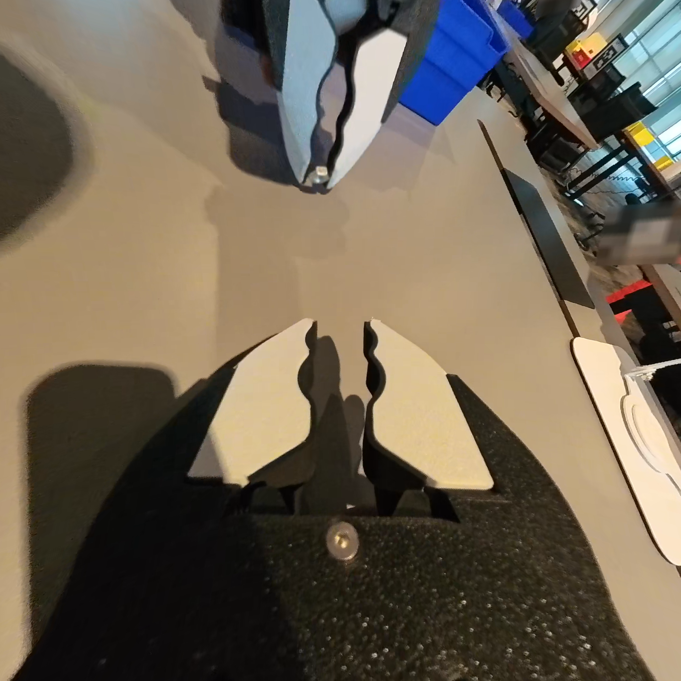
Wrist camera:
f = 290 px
Pixel x=622, y=169 is more remote from the camera than pixel x=130, y=481 by 417.1 centimetres.
Pixel x=112, y=52 is more remote from the camera than pixel x=261, y=601 by 14.3 centimetres.
Pixel x=665, y=13 is more remote from the camera than pixel x=572, y=615 by 422.2 centimetres.
The z-distance from the camera to pixel x=572, y=180 is 381.8 centimetres.
